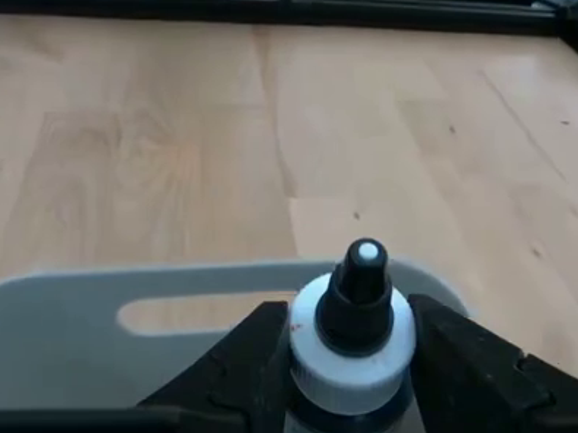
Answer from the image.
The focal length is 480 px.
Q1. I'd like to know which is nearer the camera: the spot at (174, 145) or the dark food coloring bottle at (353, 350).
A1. dark food coloring bottle at (353, 350)

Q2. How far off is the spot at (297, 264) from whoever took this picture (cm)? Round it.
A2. 13

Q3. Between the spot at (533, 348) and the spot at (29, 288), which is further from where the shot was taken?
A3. spot at (533, 348)

